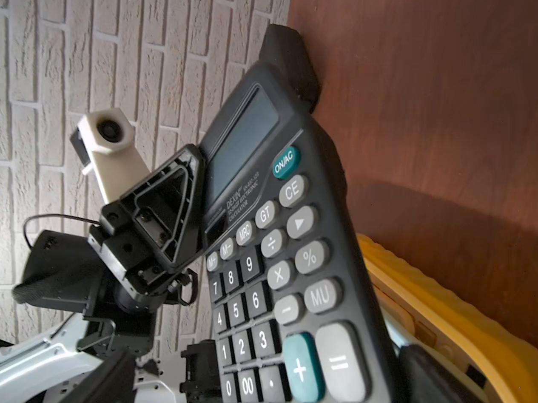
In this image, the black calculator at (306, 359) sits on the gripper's right.
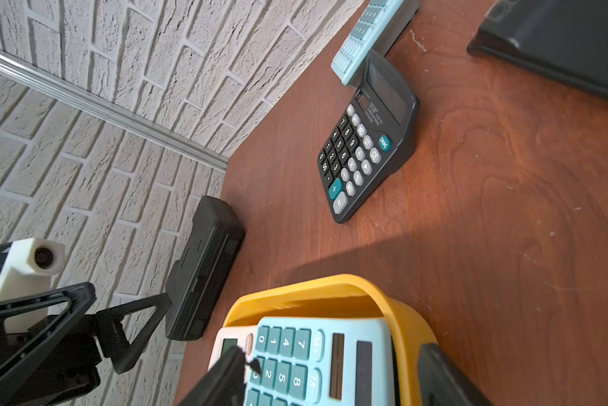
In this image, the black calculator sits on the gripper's right.
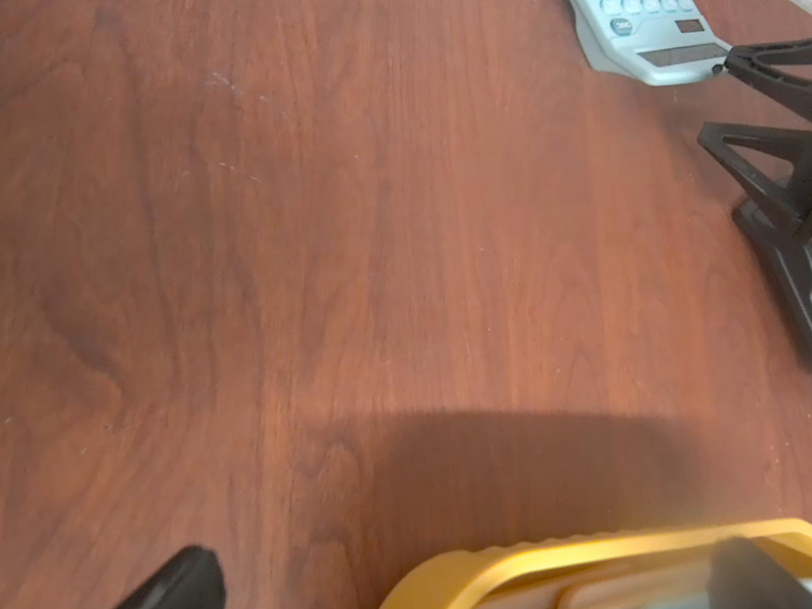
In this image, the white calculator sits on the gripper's right.
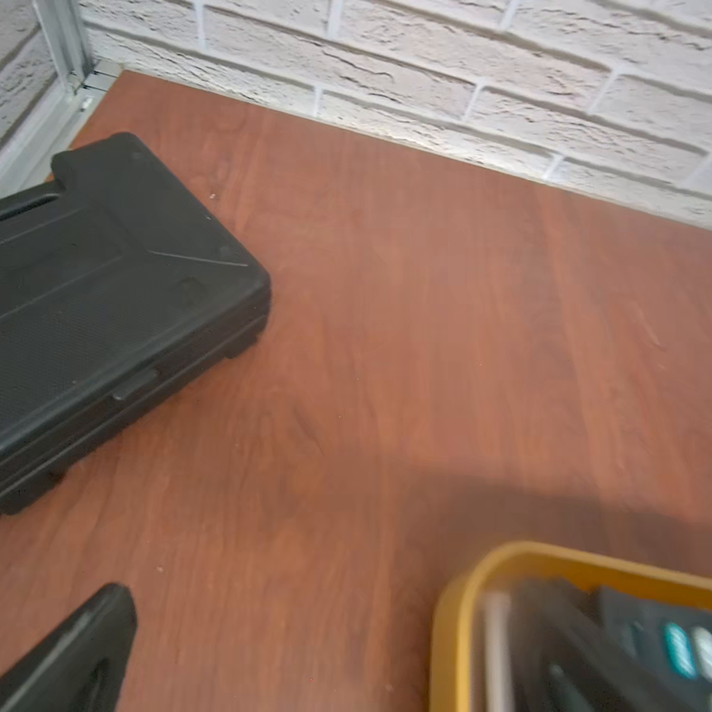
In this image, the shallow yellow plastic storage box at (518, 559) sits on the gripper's right.
